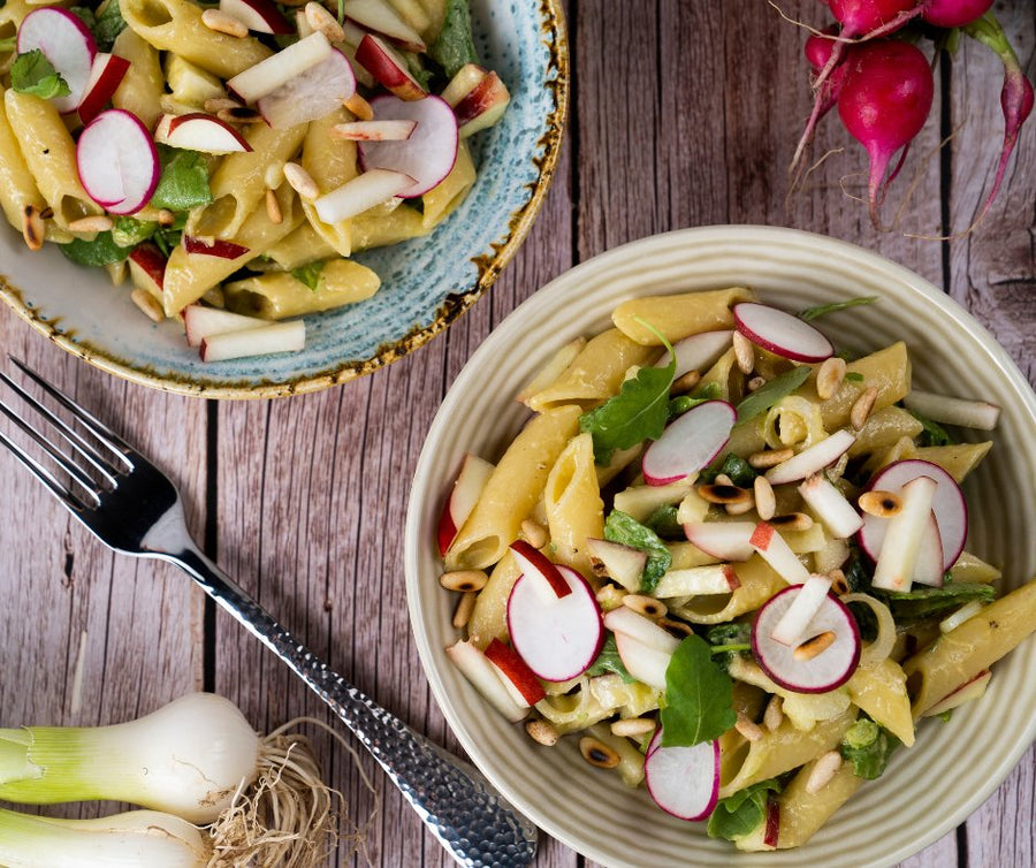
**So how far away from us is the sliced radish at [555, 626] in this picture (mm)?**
It's roughly 430 millimeters from the lens.

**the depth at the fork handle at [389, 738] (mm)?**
Somewhere near 478 millimeters.

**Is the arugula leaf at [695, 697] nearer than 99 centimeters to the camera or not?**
Yes.

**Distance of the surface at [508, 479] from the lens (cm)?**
The depth is 44 centimeters.

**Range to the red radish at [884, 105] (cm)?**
Roughly 44 centimeters.

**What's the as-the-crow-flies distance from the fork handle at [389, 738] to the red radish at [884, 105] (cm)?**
Close to 23 centimeters.

